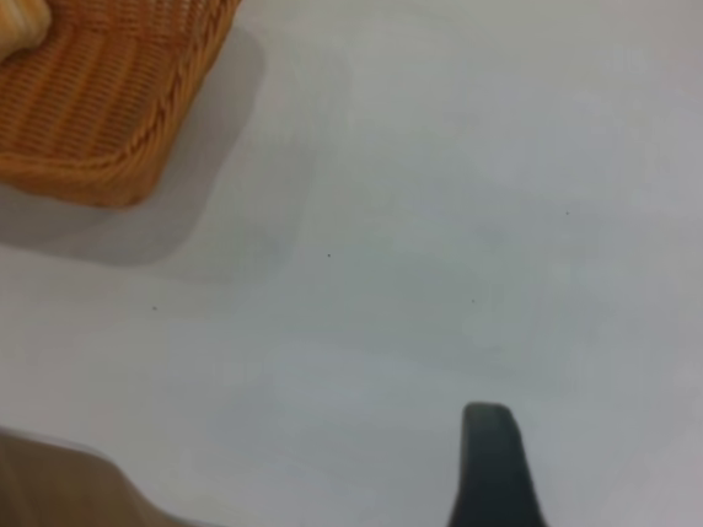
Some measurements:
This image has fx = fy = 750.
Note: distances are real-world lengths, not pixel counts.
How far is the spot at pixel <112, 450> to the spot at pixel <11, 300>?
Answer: About 11.2 centimetres
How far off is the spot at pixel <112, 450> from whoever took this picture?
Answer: About 41.1 centimetres
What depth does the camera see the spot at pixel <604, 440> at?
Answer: About 43.0 centimetres
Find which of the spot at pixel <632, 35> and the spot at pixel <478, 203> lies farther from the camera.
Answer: The spot at pixel <632, 35>
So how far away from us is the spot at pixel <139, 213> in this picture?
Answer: About 47.8 centimetres
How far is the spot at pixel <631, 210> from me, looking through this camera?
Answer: About 50.2 centimetres
